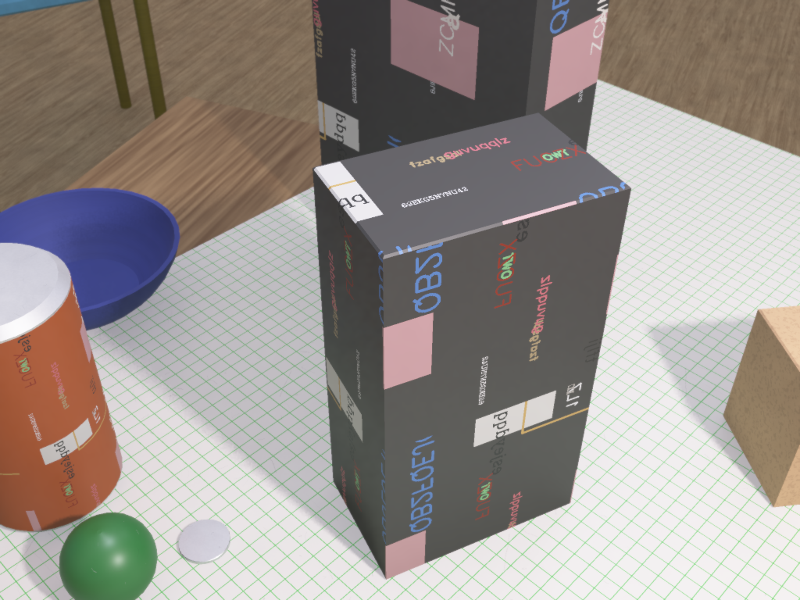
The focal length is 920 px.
What's the minimum gripper opening that fits around the box seen at x=462, y=330?
=> Approximately 0.114 m
I'd like the distance from the camera to the coin.
=> Approximately 0.420 m
I'd like to know the width of the coin.
=> Approximately 0.023 m
Tell me how far into the scene the box seen at x=462, y=330 sits, measured from the camera.
=> Approximately 0.331 m
Looking at this photo, what's the depth of the ball?
=> Approximately 0.373 m
